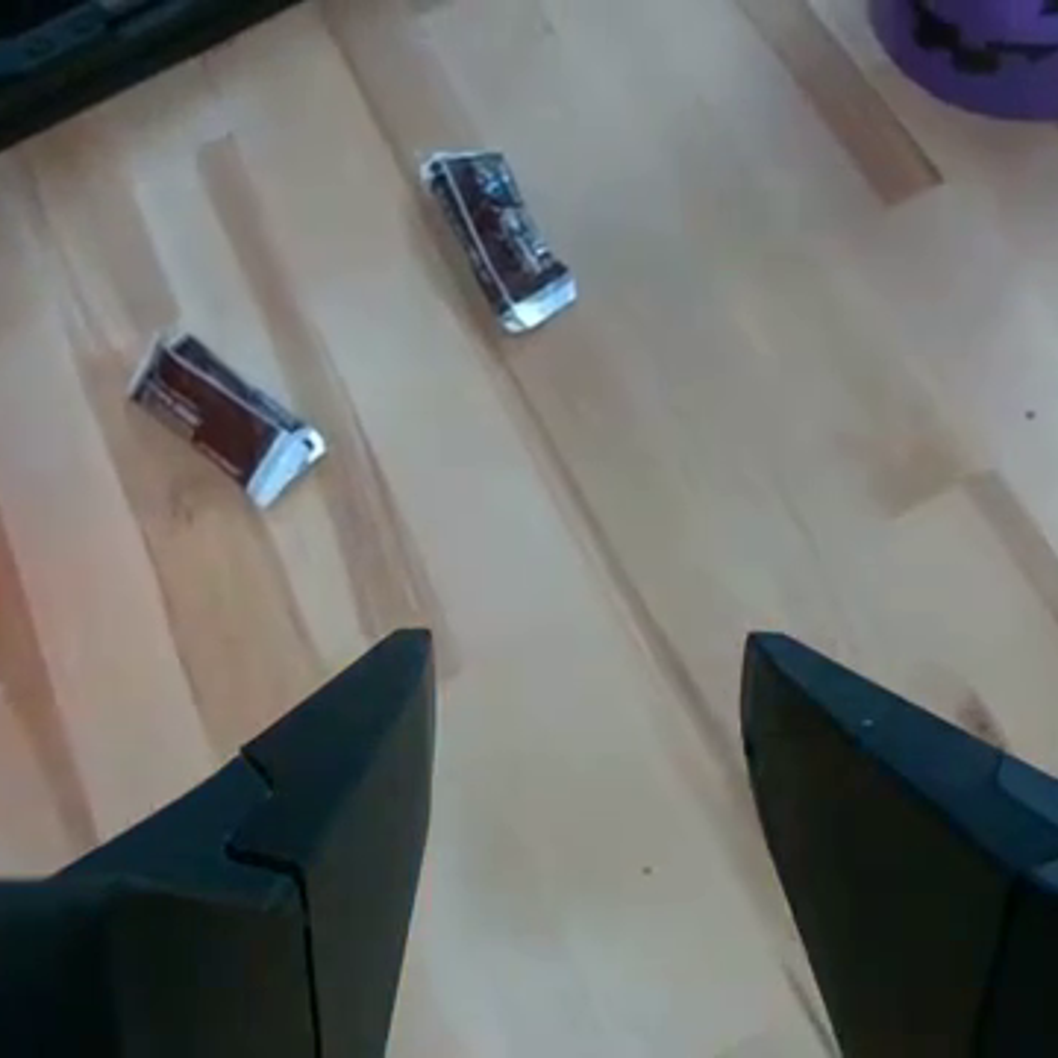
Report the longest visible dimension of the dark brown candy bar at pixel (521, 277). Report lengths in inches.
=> 2.8 in.
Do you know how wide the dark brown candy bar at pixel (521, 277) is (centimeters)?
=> 2.5 cm.
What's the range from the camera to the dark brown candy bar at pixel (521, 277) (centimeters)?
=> 33.2 cm.
